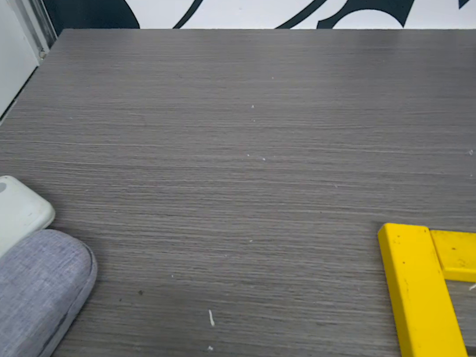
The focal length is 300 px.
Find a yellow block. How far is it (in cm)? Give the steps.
Location: (433, 349)
Edge pixels: (393, 308), (448, 293)
Size in the image = √((448 − 393)² + (308 − 293)²) = 57 px
Physical size ≈ 3.5 cm
Distance = focal length × physical size / size in the image = 300 × 3.5 / 57 = 18.4 cm
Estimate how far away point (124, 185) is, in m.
0.272
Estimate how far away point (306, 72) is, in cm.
36.3
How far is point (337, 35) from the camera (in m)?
0.412
